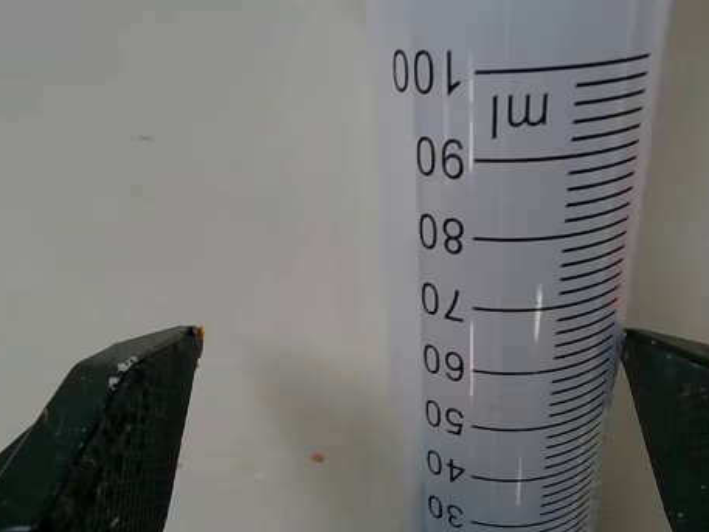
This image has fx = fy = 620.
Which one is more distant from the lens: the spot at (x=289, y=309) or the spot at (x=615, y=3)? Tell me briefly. The spot at (x=289, y=309) is the more distant one.
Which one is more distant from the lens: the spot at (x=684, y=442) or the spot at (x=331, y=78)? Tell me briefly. The spot at (x=331, y=78) is the more distant one.
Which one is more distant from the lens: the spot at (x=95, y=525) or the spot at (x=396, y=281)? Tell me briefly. The spot at (x=396, y=281) is the more distant one.
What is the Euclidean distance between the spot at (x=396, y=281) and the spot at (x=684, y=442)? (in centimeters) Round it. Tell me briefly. It's about 4 cm.
